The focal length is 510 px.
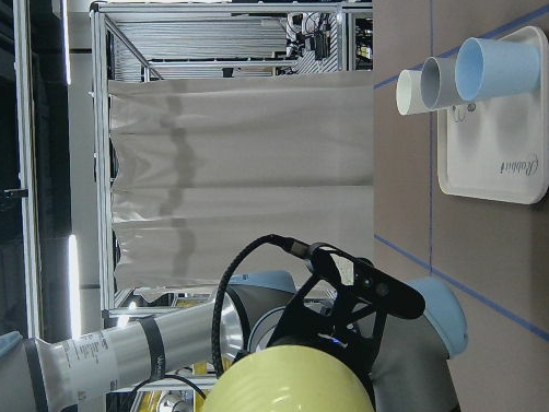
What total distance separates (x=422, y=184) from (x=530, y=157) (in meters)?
0.377

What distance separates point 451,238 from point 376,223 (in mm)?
455

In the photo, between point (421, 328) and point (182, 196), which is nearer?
point (421, 328)

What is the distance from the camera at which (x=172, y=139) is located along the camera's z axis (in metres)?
1.912

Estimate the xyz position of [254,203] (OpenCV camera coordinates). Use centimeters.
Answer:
(-7.8, -0.9, 193.8)

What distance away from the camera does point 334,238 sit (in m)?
1.969

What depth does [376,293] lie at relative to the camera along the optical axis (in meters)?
0.401

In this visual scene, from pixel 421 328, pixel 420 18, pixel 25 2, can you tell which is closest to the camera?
pixel 421 328

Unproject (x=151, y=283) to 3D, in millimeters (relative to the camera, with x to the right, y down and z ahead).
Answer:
(-486, 306, 1989)

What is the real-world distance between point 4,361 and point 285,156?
56.97 inches

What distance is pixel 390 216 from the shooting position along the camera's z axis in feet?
4.060

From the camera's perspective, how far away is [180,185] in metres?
1.945

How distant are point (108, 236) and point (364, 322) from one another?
65.61 inches

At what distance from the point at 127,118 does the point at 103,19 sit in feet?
1.280

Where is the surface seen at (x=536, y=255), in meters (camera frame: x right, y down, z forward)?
(0.329, 0.062, 0.656)

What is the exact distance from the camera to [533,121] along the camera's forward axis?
2.118ft

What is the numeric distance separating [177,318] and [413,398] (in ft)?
1.297

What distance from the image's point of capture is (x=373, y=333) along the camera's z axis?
1.348ft

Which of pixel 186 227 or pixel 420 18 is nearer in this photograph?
pixel 420 18

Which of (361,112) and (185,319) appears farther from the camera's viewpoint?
(361,112)

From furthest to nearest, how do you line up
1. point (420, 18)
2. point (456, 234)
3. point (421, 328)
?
point (420, 18) → point (456, 234) → point (421, 328)

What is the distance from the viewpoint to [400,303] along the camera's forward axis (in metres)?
0.403

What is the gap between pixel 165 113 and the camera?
189.2 cm
